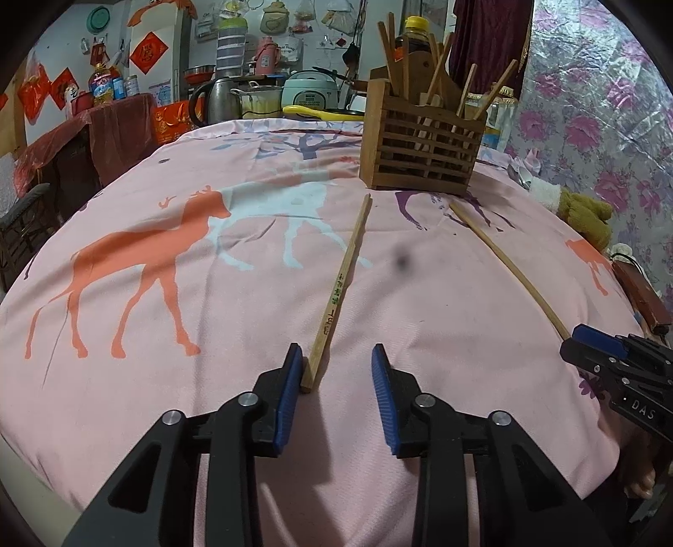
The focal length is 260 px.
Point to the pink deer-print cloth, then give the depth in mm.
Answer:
(168, 399), 96 mm

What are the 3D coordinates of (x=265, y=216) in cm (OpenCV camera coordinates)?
(-6.6, -6.3, 22.1)

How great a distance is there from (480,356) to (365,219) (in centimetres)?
15.6

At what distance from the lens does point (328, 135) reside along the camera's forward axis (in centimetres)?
49.7

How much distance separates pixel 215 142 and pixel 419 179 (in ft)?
1.36

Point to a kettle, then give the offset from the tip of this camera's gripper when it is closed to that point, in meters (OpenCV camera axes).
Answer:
(218, 96), offset (-0.447, -0.747, 0.571)

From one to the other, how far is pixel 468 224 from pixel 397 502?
0.874 ft

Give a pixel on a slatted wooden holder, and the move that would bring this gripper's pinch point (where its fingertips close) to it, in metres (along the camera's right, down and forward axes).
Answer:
[420,147], offset (0.098, -0.199, 0.133)

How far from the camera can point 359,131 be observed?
0.55 m

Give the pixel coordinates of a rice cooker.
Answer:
(309, 90)

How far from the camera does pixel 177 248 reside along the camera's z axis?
0.579 ft

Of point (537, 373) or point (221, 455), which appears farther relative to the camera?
point (537, 373)

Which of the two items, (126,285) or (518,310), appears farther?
(518,310)

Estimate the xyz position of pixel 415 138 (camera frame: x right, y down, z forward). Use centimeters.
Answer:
(9.0, -17.1, 25.4)

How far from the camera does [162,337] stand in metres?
0.12

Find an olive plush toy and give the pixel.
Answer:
(584, 214)

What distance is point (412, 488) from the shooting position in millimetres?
81

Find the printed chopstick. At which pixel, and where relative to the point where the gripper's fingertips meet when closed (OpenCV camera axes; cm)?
[343, 286], offset (0.3, -3.5, 3.6)

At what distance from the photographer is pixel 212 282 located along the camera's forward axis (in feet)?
0.51

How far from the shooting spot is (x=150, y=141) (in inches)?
53.05

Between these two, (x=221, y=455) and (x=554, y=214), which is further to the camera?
(x=554, y=214)

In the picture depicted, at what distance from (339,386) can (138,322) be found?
12.7 centimetres

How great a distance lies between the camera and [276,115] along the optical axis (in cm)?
75.7
